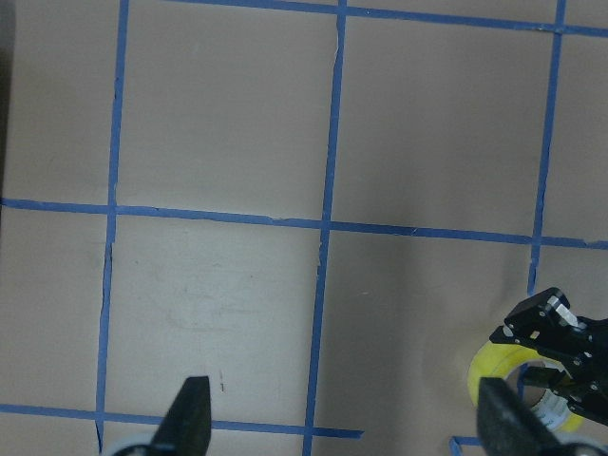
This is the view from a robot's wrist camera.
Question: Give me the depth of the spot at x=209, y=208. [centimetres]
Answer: Roughly 50 centimetres.

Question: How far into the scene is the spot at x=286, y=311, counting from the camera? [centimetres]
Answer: I'd say 50 centimetres.

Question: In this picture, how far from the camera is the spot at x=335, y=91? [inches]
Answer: Estimated at 19 inches.

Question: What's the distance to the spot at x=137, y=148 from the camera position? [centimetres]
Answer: It's about 49 centimetres away.

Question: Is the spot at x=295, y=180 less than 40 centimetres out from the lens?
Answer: No

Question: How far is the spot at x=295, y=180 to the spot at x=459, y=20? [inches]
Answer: roughly 10 inches

